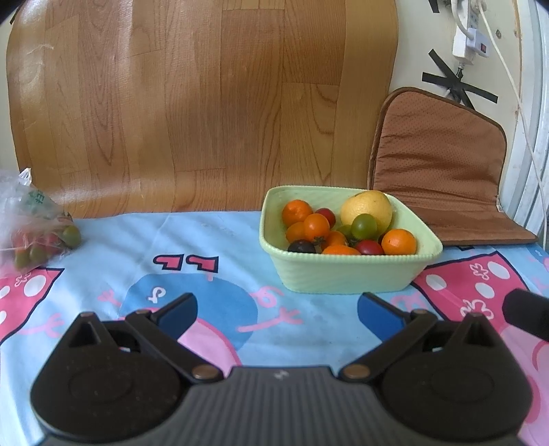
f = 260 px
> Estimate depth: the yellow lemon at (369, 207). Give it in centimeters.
Maybe 28.0 cm.
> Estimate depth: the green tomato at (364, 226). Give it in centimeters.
Maybe 26.1 cm.
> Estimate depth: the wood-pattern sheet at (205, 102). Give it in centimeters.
Maybe 33.5 cm.
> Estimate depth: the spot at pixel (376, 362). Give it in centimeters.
Maybe 6.2 cm.
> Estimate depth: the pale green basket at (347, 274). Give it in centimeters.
Maybe 20.4 cm.
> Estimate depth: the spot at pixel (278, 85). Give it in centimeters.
Maybe 33.0 cm.
